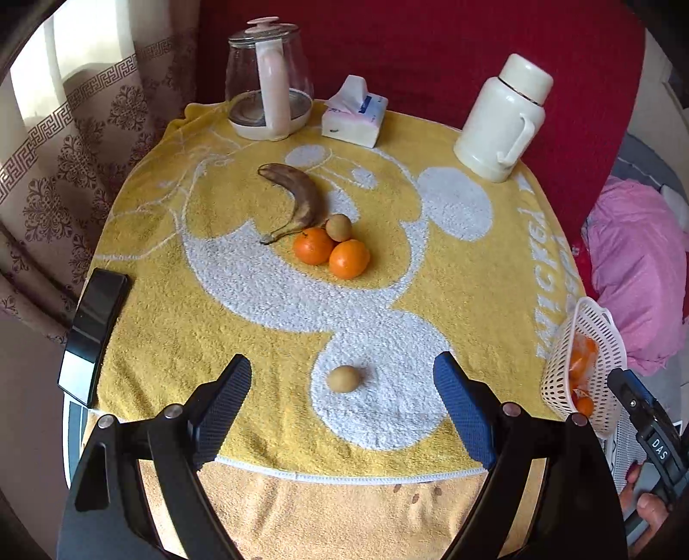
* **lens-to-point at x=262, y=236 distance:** 29.9 centimeters
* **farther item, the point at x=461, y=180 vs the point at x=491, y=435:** The point at x=461, y=180
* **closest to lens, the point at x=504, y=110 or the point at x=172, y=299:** The point at x=172, y=299
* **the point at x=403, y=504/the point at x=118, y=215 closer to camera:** The point at x=403, y=504
